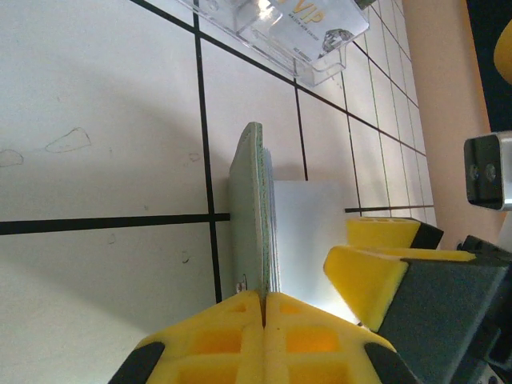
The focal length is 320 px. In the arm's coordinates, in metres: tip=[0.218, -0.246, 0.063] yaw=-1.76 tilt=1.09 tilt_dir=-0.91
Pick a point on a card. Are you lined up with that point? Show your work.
Card: at (304, 33)
Where the gripper would land, going straight down: (151, 300)
Error right in the picture: about 0.087 m
Error up in the picture: about 0.175 m
Picture right, in the arm's axes = (cos(yaw), sin(yaw)) = (cos(-1.76), sin(-1.76)) = (-0.188, -0.982)
Picture up, in the arm's axes = (-sin(yaw), cos(yaw)) = (0.982, -0.188)
Move = error right * picture right + error up * picture up = 0.087 * (-0.188, -0.982) + 0.175 * (0.982, -0.188) = (0.155, -0.118) m
Target = tip + move = (0.218, -0.246) + (0.155, -0.118) = (0.373, -0.364) m
Distance to move = sqrt(0.155^2 + (-0.118)^2) = 0.195 m
Lined up (within 0.02 m)? 0.195 >= 0.02, so no
